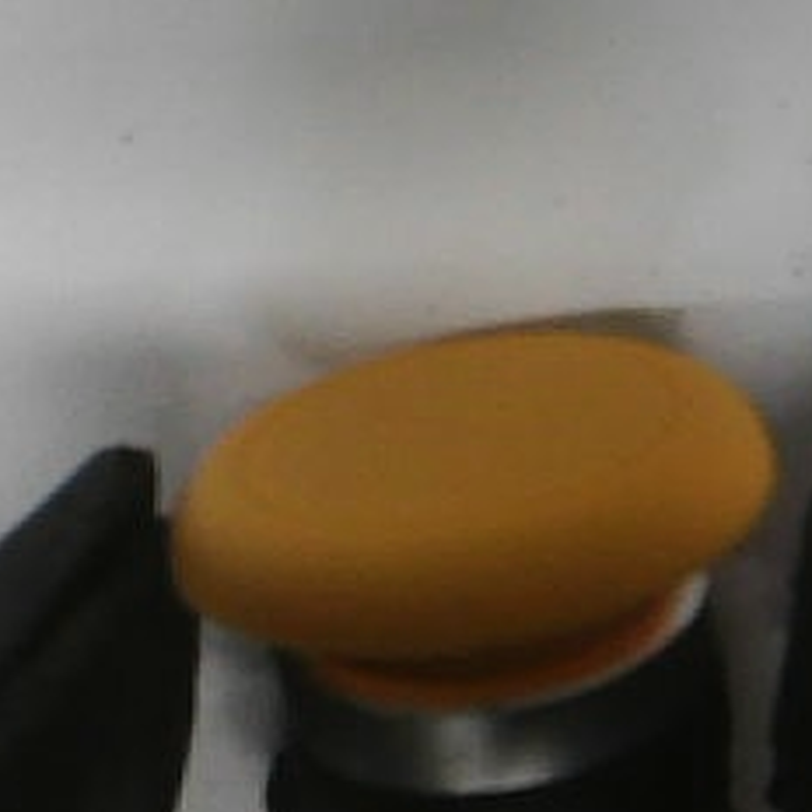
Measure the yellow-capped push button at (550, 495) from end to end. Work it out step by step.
Real size ≈ 3.8 cm
Edges: (198, 605), (766, 428)
Apparent size = √((766 − 198)² + (605 − 428)²) = 595 px
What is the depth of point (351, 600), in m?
0.096
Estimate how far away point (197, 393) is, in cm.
12.5
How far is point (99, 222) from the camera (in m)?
0.123
